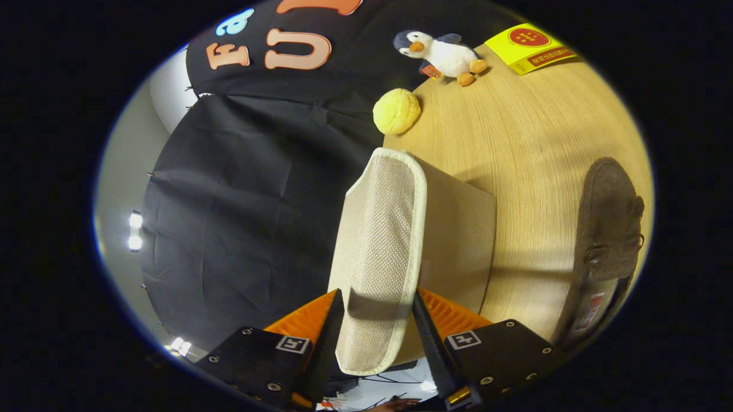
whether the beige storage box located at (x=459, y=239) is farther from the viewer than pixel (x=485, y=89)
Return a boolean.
false

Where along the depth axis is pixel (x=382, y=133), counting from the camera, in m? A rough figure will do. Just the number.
1.01

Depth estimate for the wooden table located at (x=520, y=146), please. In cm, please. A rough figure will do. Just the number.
21

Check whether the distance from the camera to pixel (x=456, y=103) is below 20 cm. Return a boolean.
false

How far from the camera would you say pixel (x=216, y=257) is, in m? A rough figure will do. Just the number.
0.68

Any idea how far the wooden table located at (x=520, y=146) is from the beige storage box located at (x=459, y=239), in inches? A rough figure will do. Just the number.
8

